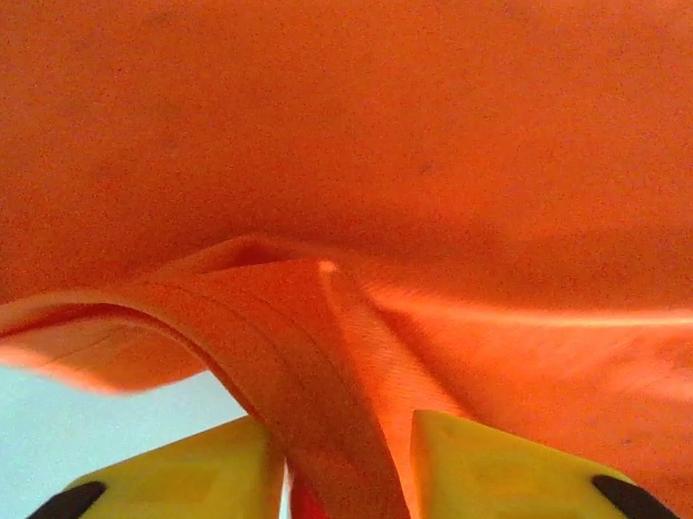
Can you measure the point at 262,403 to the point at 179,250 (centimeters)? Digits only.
7.2

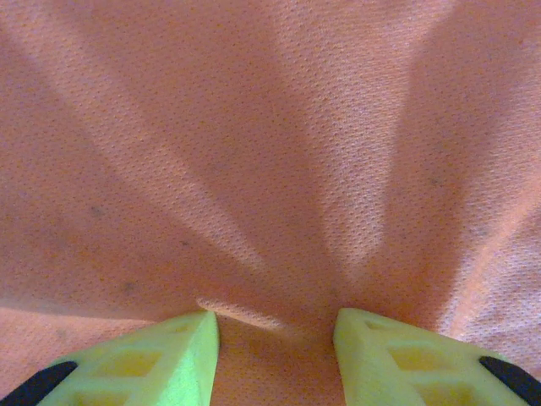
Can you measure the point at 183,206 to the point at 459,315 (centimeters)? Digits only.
7.8

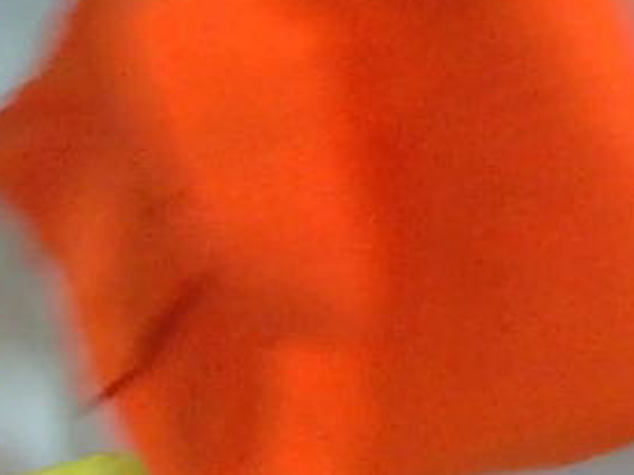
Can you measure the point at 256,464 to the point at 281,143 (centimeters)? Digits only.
13.8

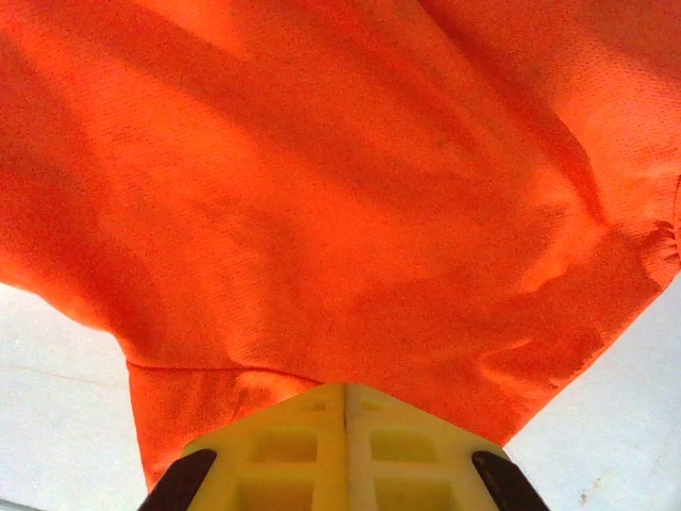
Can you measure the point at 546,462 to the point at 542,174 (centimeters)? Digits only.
15.3

